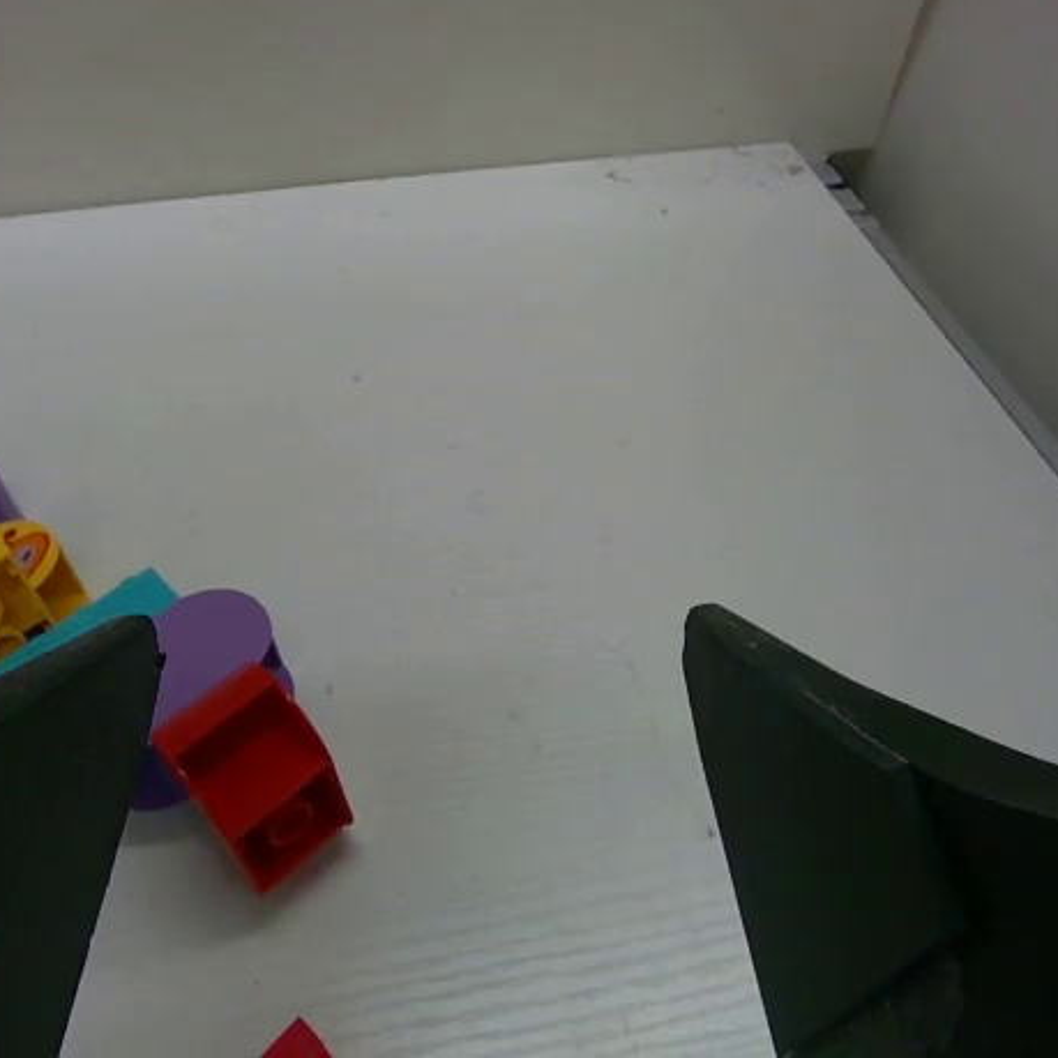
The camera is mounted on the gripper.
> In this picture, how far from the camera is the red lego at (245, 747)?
9.3 inches.
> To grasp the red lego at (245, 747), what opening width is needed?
1.3 inches.
